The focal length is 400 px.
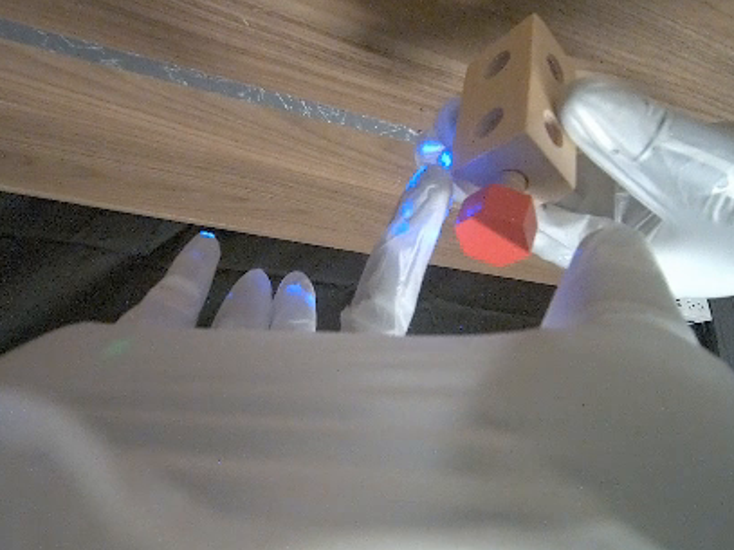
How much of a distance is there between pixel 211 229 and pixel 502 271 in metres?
0.486

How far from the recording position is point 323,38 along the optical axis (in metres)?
0.287

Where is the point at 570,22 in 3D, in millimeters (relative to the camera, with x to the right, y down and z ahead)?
(135, -158, 298)

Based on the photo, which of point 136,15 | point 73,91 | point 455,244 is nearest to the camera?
point 136,15

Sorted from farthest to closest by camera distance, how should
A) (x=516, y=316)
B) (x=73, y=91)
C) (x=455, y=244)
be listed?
(x=516, y=316), (x=455, y=244), (x=73, y=91)

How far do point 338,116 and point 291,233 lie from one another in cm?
22.1

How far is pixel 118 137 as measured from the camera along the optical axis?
355 millimetres

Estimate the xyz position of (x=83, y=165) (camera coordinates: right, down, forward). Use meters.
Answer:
(-0.296, -0.106, 0.386)

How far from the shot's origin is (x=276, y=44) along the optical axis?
0.286m

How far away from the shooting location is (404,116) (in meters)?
0.363

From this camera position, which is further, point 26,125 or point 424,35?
point 26,125

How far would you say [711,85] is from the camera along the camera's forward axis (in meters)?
0.364

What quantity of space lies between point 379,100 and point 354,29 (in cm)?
6.7

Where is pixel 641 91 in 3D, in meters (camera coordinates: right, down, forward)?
(0.217, -0.136, 0.360)

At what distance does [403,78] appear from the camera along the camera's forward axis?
326 millimetres

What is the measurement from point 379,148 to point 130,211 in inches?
12.50

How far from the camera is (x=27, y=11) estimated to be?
245 mm

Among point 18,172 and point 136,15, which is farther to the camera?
point 18,172

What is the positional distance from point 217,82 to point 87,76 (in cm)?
10.2

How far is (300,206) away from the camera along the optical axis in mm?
484

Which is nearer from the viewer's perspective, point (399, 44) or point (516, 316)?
point (399, 44)

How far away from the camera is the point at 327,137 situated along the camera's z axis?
0.380 m

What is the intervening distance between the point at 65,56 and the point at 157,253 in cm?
25.5
